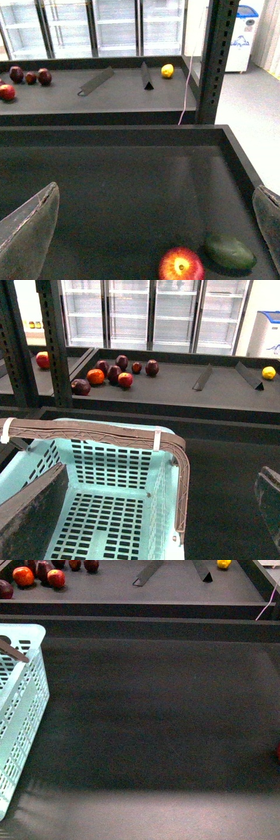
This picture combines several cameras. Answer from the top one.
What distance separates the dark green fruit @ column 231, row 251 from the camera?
44.8 centimeters.
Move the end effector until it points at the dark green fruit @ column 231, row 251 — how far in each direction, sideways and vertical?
Right 17.1 centimeters; down 33.8 centimeters.
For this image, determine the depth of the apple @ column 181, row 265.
40.7 centimeters.
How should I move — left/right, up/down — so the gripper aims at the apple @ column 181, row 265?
Right 6.9 centimeters; down 32.2 centimeters.
